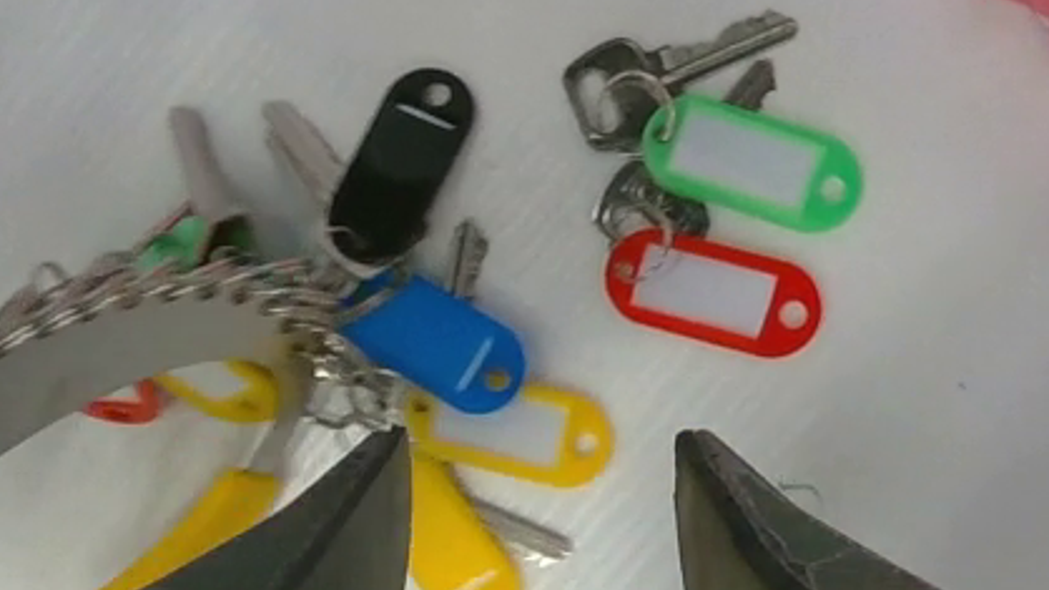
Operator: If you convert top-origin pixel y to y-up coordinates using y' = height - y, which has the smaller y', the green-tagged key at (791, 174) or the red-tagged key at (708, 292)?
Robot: The red-tagged key.
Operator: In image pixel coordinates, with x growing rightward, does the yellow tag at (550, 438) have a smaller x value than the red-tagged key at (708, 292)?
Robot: Yes.
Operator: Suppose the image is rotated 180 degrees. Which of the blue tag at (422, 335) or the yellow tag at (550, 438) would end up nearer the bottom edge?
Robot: The blue tag.
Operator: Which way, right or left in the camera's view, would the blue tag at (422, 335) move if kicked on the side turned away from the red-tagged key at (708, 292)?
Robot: Right.
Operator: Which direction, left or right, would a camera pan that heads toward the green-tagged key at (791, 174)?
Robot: Right.
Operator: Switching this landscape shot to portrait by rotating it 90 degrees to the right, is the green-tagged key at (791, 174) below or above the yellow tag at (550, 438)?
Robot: Below.
